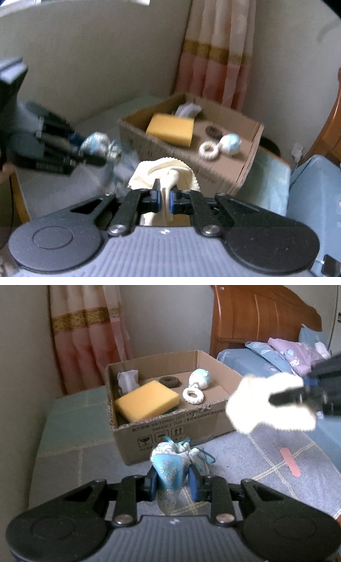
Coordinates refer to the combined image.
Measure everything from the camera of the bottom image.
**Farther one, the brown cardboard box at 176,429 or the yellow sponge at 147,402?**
the yellow sponge

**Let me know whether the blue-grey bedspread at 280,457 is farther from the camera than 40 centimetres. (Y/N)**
N

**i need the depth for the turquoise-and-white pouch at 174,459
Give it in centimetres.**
13.9 centimetres

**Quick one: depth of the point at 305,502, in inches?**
7.3 inches

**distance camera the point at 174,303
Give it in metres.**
0.928 metres

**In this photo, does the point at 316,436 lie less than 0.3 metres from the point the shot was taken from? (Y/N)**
N

